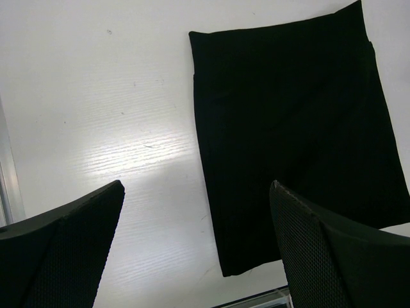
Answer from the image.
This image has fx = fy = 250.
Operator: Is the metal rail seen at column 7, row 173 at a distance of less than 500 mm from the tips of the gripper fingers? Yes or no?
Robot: Yes.
